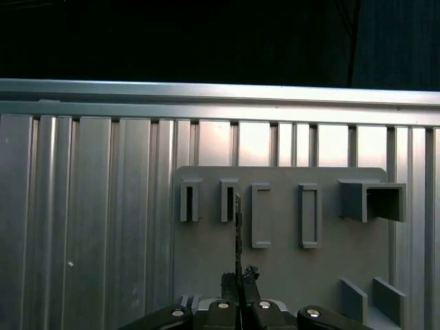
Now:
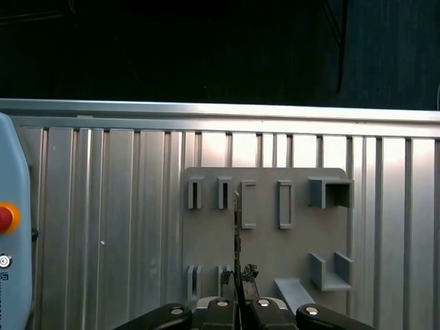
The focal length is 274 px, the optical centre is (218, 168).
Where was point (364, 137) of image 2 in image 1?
[410, 128]
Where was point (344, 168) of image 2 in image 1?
[384, 168]
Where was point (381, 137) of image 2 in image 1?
[433, 128]
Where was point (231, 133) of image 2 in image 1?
[237, 121]
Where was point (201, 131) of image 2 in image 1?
[198, 120]
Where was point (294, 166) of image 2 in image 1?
[319, 165]
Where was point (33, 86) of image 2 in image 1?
hidden
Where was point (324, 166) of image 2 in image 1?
[359, 165]
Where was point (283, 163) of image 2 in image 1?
[305, 161]
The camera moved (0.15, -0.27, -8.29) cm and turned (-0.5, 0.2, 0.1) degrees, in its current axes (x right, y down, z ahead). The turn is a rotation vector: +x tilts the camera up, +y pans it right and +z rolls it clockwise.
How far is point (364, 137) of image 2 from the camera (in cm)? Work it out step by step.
Match in image 1: (410, 128)
Lens distortion: small
Corrected for the turn = (410, 128) rotated by (0.5, -0.2, -0.1) degrees = (409, 125)
Parallax in x = 409 − 364 = 45 px
Pixels from centre = 409 − 218 = 191 px
Depth = (focal length × move right − pixels from centre × move ahead) / parallax = (274 × 0.15 − 191 × (-8.29)) / 45 = (41.1 − (-1583.39)) / 45 = 1624.49 / 45 = 36.1 cm
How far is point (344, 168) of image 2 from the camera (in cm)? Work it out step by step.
Match in image 1: (384, 168)
Lens distortion: small
Corrected for the turn = (384, 168) rotated by (0.5, -0.2, -0.1) degrees = (383, 165)
Parallax in x = 383 − 344 = 39 px
Pixels from centre = 383 − 218 = 165 px
Depth = (focal length × move right − pixels from centre × move ahead) / parallax = (274 × 0.15 − 165 × (-8.29)) / 39 = (41.1 − (-1367.85)) / 39 = 1408.95 / 39 = 36.1 cm
